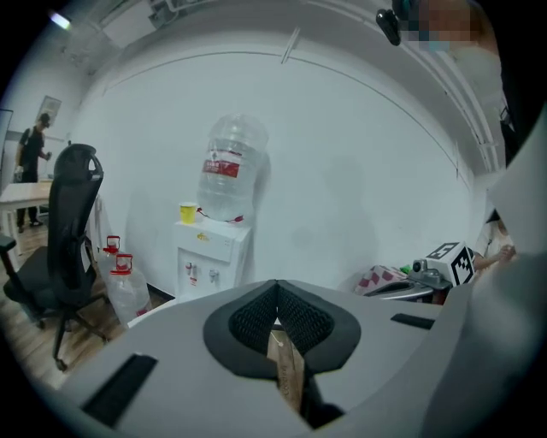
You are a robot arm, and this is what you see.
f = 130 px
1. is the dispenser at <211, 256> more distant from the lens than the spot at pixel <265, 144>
no
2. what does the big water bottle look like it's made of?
It looks like clear plastic.
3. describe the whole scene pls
A gripper with black fingers is at the bottom, with something brown between them, facing a white wall with a water dispenser that has a large bottle and a yellow cup on top. On the left are a black office chair, water jugs with red tops on the floor, and someone in dark clothes standing by a table. On the right there's a white block with black-and-white markers near a hand, plus part of another person at the top with a blurred face.
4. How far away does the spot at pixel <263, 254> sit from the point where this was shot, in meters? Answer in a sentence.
The spot at pixel <263, 254> appears at a camera distance of 0.775 meters.
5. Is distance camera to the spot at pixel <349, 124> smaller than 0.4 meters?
no
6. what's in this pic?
A wide-angle view from a gripper in a white-walled room, with a water dispenser, an office chair and a few people around the edges.
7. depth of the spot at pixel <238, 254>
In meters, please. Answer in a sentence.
The depth of the spot at pixel <238, 254> is 0.474 meters.
